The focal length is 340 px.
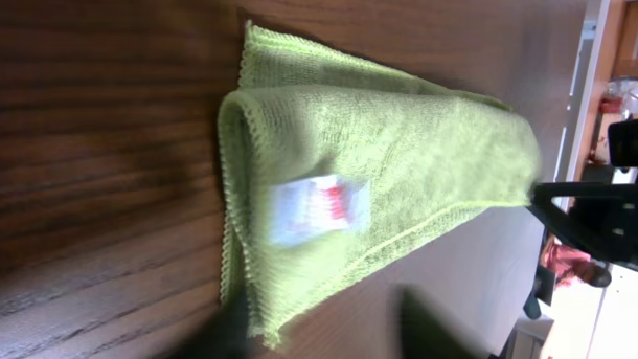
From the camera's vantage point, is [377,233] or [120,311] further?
[377,233]

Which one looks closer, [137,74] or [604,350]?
[137,74]

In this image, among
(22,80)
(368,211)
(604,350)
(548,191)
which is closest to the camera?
(22,80)

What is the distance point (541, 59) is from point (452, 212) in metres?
0.341

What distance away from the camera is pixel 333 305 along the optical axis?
0.192m

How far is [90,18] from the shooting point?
85mm

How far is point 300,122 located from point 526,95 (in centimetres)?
43.6

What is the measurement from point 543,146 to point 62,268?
69.4 cm

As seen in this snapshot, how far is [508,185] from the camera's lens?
0.972 ft

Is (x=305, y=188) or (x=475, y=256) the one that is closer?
(x=305, y=188)

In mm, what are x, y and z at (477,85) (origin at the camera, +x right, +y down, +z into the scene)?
(139, -83, 296)

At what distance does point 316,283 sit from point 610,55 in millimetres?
1541

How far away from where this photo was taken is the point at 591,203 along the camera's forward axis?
27.9cm

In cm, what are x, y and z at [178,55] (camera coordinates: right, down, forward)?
(-4.3, -3.8, 10.3)

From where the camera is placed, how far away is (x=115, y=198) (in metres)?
0.098

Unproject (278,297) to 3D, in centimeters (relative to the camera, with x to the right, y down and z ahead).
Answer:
(-1.7, 4.9, 14.1)

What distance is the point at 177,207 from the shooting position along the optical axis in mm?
112

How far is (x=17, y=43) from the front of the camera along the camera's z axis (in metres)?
0.076

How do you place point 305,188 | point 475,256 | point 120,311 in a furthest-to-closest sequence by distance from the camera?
point 475,256
point 305,188
point 120,311

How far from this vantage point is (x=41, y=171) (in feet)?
0.275

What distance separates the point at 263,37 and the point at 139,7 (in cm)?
4.2

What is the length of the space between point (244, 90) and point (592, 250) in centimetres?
30.8

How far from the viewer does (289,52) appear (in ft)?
0.438
